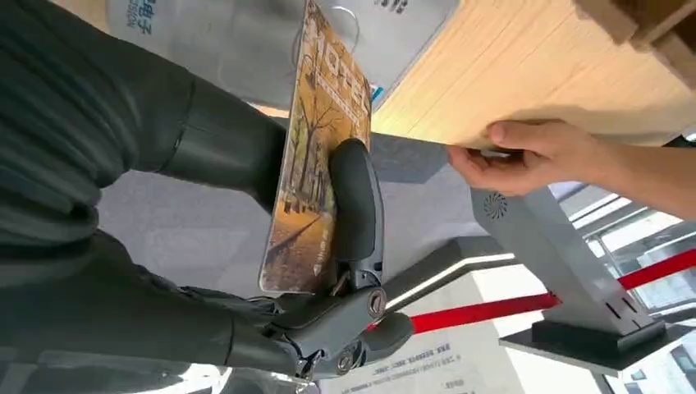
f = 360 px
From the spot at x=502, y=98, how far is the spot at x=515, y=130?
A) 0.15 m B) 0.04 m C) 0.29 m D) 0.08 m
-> B) 0.04 m
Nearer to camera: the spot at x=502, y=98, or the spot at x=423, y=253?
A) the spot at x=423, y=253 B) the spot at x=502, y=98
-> B) the spot at x=502, y=98
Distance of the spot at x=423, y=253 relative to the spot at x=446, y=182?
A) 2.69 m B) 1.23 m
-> B) 1.23 m
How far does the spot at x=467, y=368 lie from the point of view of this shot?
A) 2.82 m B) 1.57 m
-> A) 2.82 m
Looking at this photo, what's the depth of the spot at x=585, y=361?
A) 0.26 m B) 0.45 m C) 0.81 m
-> C) 0.81 m
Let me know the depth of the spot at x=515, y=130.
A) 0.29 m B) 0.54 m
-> A) 0.29 m
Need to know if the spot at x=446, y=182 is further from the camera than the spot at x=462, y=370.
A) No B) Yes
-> A) No
